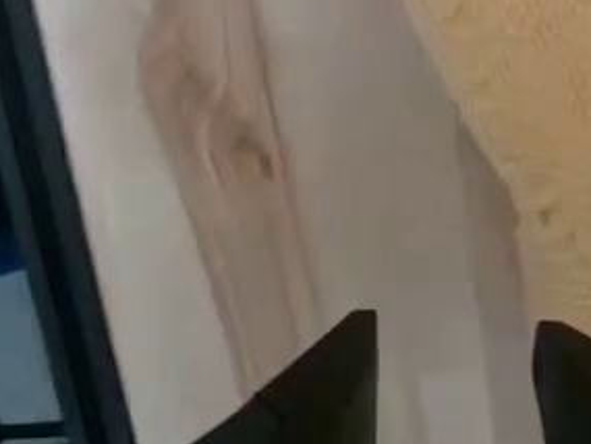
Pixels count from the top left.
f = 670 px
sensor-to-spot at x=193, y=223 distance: 17 cm.
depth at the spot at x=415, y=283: 16 cm.
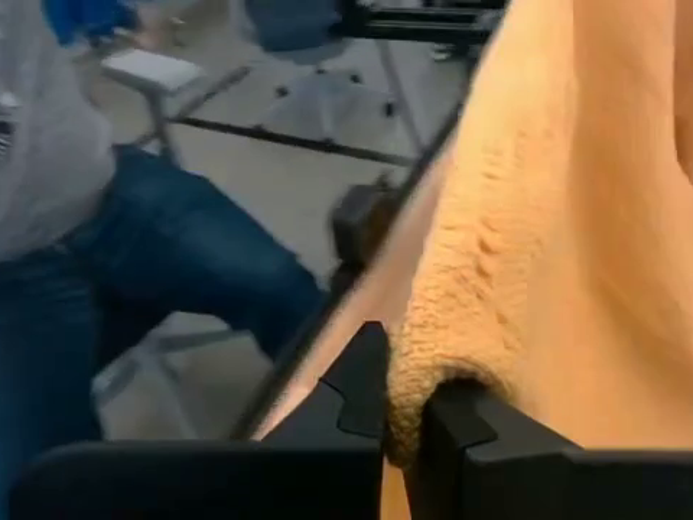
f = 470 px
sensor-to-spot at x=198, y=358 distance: 133 cm.
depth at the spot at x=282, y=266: 80 cm.
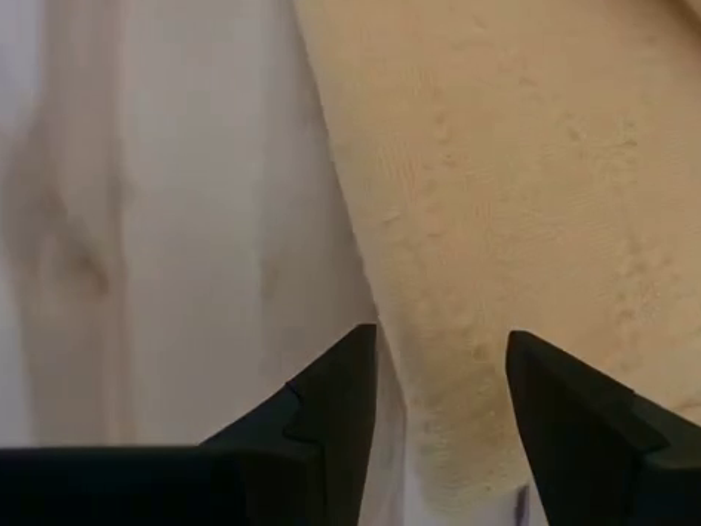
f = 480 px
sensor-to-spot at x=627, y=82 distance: 14 cm.
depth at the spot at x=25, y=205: 15 cm.
